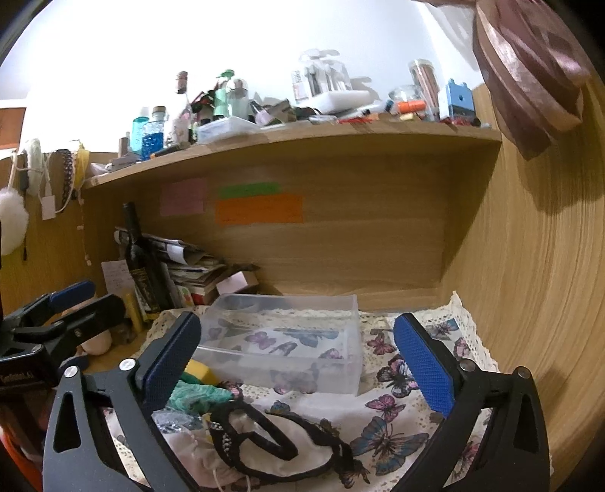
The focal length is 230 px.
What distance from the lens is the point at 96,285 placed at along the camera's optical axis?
38.4 centimetres

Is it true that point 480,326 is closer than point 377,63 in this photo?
Yes

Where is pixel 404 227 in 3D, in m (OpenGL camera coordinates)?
(0.230, 0.050, -0.459)

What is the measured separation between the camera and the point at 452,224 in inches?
15.59

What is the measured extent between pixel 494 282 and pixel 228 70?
0.621 meters

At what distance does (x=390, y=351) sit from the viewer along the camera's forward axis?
1.099 feet

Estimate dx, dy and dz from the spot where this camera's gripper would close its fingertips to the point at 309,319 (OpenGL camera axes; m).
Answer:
(0.026, -0.104, -0.332)

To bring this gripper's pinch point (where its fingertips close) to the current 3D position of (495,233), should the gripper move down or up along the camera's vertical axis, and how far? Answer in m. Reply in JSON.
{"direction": "up", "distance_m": 0.061}

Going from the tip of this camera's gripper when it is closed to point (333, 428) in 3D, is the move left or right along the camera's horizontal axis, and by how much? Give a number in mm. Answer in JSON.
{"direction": "right", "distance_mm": 44}

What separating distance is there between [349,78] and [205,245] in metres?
0.526

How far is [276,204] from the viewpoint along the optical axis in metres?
0.498

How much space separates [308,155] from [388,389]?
408 millimetres

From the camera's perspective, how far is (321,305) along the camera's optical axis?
1.345 feet

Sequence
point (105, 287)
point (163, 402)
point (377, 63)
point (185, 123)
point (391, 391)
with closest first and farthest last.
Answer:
point (163, 402) → point (391, 391) → point (185, 123) → point (377, 63) → point (105, 287)

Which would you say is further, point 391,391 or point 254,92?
point 254,92

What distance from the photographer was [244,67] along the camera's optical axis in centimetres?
43.2

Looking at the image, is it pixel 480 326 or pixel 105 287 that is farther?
pixel 105 287

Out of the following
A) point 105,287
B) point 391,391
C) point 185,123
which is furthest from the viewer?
point 105,287

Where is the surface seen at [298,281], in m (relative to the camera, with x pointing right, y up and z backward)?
(0.004, -0.069, -0.535)

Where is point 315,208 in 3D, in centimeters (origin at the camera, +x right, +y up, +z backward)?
(4.1, 8.9, -48.6)

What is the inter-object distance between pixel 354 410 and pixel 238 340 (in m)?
0.252

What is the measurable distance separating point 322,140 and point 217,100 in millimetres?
279

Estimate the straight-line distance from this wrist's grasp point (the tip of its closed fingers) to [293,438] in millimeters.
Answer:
152

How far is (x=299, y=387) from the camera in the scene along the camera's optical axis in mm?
286

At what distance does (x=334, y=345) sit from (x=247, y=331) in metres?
0.173

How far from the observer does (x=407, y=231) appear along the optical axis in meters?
0.460

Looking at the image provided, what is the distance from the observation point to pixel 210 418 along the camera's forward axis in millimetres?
174
